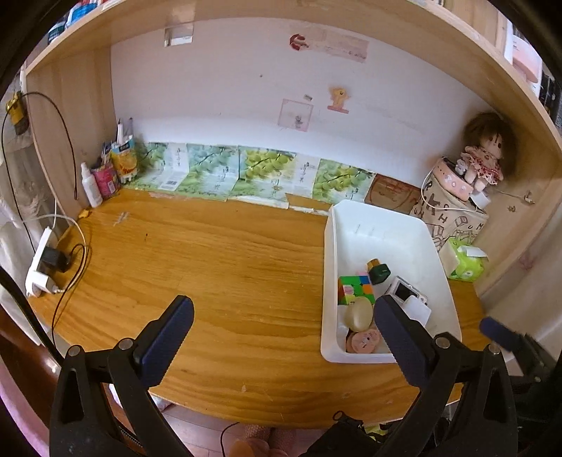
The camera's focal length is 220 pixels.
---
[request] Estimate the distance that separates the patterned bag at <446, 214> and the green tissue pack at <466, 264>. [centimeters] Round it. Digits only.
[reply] 14
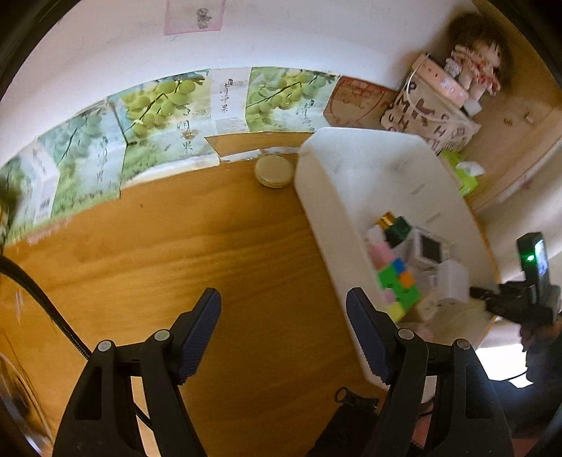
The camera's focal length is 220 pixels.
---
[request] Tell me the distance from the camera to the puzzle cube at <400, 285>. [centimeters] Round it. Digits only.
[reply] 20
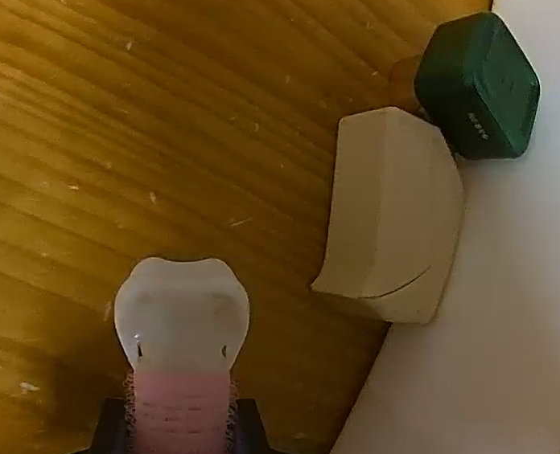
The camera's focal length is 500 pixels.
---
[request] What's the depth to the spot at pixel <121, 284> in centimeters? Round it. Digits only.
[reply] 11
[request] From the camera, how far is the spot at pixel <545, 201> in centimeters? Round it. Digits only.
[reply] 14
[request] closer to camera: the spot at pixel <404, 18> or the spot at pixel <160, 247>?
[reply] spot at pixel <160, 247>
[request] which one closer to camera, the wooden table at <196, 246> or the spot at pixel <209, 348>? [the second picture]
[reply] spot at pixel <209, 348>
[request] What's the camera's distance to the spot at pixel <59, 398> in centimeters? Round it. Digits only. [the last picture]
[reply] 11
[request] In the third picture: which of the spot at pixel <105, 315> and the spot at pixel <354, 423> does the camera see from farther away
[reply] spot at pixel <354, 423>
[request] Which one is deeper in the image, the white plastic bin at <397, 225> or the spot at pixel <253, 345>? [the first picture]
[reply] white plastic bin at <397, 225>
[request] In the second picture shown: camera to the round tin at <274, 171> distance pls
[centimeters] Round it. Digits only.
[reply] 28
